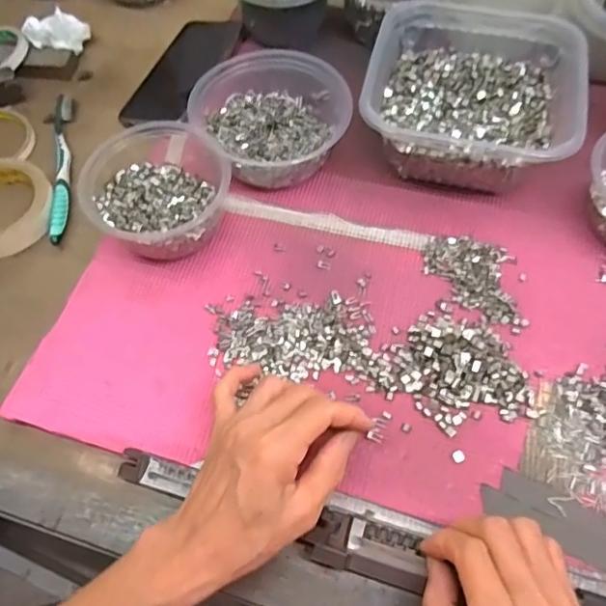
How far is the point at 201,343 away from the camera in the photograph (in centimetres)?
42.2

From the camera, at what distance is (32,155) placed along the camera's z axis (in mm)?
534

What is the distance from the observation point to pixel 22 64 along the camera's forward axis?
0.572 metres

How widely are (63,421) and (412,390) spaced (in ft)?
0.824

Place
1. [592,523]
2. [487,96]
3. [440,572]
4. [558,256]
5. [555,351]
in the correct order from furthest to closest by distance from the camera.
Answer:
[487,96]
[558,256]
[555,351]
[592,523]
[440,572]

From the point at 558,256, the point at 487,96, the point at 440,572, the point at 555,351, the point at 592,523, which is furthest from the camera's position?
the point at 487,96

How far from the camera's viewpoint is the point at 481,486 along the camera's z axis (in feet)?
1.204

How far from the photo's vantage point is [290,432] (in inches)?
12.41

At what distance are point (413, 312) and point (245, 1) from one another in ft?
1.171

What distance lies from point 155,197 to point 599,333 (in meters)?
0.362

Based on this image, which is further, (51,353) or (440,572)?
(51,353)

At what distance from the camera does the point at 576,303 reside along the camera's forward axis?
1.416ft

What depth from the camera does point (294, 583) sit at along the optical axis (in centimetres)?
35.4

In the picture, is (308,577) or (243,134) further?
(243,134)

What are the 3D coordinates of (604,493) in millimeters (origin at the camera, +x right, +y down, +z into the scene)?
(197, 125, 362)

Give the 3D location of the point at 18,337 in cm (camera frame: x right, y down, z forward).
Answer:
(-22.4, 2.7, 43.6)

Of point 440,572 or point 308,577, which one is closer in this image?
point 440,572

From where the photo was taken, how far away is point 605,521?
0.354 meters

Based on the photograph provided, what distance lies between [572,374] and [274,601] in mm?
259

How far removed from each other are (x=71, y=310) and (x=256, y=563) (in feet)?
0.827

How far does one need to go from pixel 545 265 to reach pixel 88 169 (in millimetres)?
375

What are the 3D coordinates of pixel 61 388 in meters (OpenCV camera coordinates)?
(-0.177, 0.063, 0.407)

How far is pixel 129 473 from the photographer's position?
0.378m
